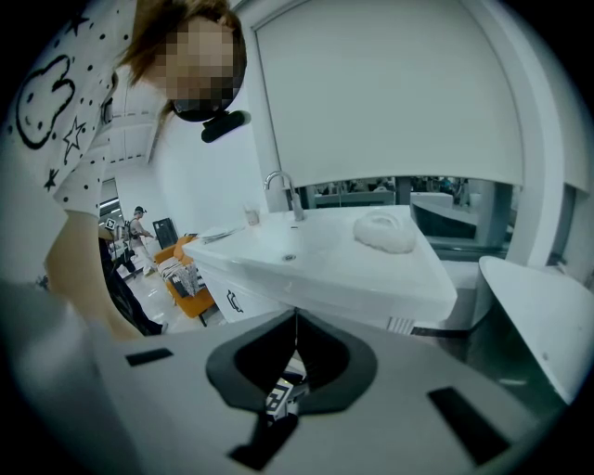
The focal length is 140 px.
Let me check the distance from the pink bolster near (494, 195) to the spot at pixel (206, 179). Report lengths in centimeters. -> Not visible.
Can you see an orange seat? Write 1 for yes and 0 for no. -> 1
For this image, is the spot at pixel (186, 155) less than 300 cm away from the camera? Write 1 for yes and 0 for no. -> 1
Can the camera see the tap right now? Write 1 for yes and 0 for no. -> 1
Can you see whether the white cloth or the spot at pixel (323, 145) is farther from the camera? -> The spot at pixel (323, 145).
